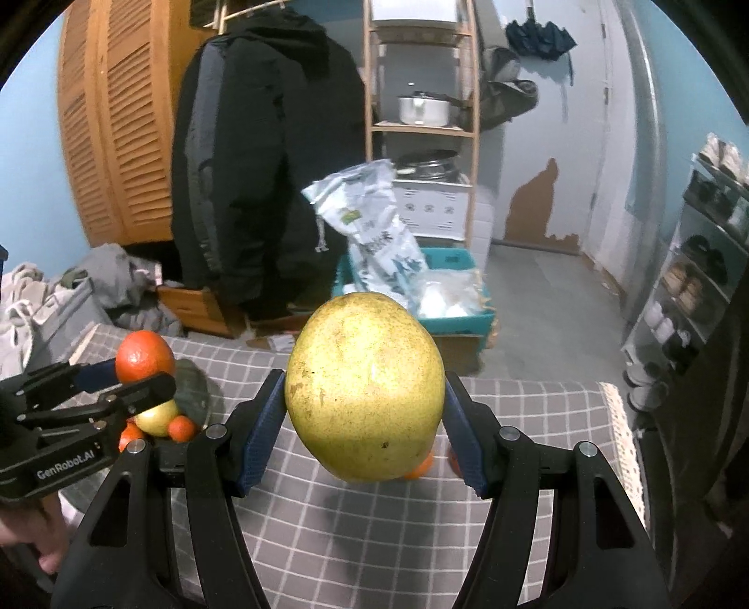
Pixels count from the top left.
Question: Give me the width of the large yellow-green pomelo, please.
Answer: 2.3 inches

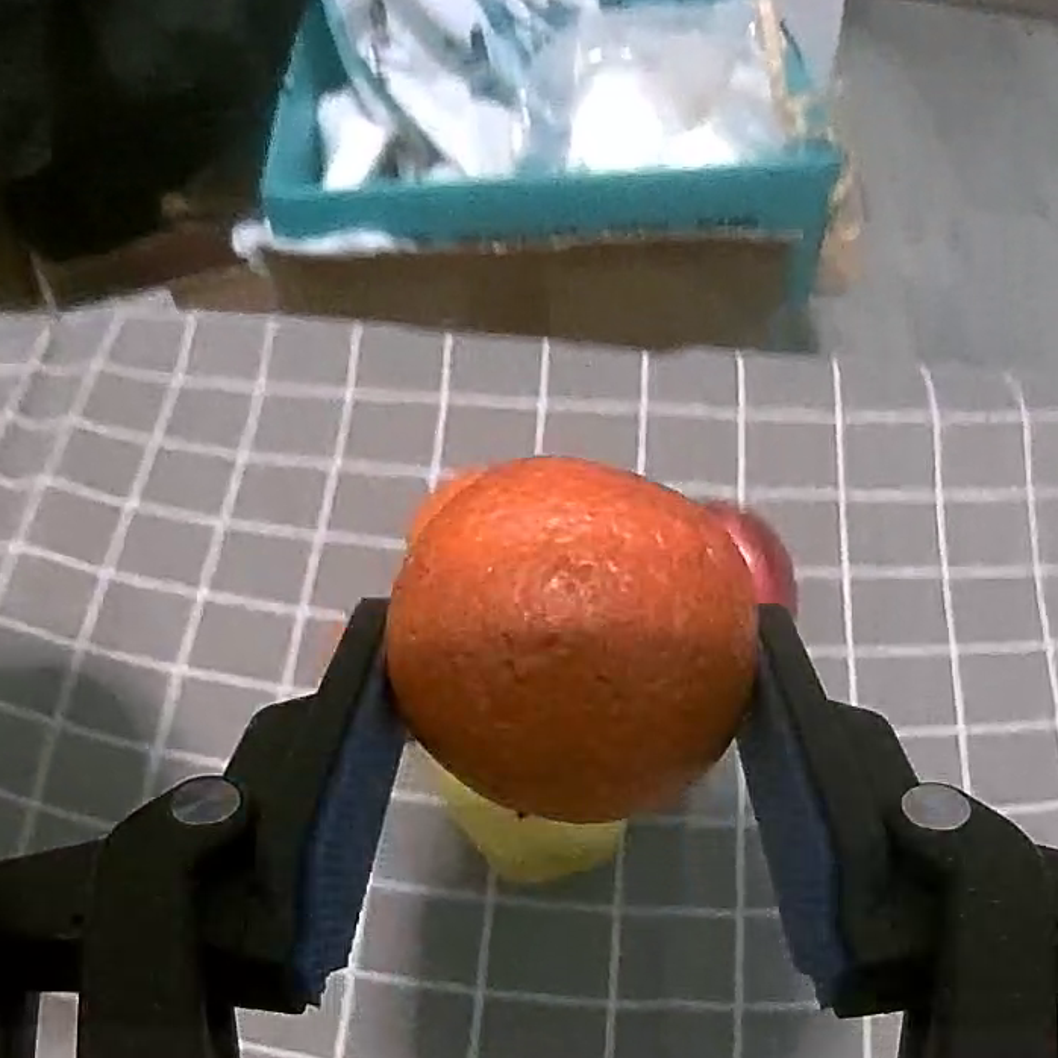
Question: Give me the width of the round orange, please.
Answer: 1.6 inches

